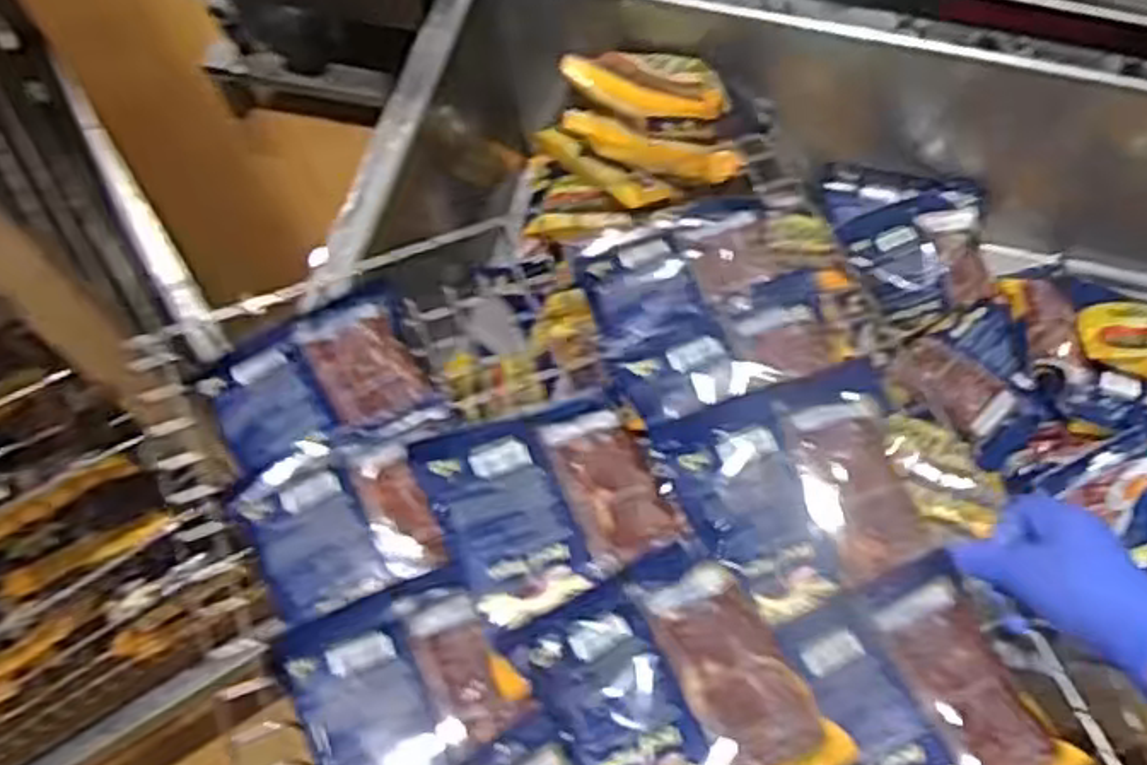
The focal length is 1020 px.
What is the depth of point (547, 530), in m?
0.617
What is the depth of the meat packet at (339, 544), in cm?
61.4
